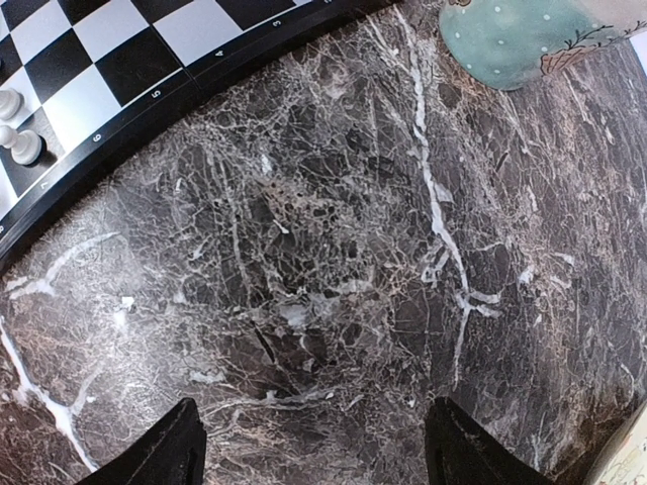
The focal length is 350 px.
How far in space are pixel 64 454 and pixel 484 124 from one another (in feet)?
0.975

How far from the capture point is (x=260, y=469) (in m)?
0.145

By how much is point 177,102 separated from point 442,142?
0.437ft

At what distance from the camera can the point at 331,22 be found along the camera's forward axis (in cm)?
15.3

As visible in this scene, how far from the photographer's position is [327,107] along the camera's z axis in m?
0.160

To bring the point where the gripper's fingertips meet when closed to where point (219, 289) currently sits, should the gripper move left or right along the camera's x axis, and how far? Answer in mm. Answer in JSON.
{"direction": "left", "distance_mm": 42}

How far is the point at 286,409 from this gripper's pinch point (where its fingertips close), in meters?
0.063

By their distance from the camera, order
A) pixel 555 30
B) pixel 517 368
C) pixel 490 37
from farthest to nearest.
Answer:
pixel 517 368, pixel 490 37, pixel 555 30

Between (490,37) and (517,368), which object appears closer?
(490,37)

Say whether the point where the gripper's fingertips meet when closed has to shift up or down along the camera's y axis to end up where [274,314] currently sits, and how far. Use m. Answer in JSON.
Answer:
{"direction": "up", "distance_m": 0.020}

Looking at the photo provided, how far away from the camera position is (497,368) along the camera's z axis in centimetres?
17.3

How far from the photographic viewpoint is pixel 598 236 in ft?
0.644

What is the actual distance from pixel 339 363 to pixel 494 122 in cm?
16.2

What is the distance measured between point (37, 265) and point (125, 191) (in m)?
0.059

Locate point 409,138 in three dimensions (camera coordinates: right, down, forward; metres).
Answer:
(0.049, -0.053, 0.168)

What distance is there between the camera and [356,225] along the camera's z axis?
6.30 inches

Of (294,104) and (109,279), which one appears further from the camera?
(294,104)

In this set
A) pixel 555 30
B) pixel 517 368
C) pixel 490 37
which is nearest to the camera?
pixel 555 30

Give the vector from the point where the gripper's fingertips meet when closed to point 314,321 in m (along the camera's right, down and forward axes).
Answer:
(0.000, -0.016, 0.061)

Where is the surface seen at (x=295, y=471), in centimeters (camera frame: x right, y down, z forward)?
(-0.9, 11.5, 14.8)

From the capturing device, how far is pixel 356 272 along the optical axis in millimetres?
159

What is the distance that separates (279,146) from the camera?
155mm

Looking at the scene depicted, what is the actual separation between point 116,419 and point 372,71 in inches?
8.60

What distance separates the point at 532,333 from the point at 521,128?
0.128 metres

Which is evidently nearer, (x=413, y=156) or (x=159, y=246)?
(x=159, y=246)

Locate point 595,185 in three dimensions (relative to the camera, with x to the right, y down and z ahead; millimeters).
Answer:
(211, -43, 198)

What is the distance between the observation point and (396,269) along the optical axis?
0.163m
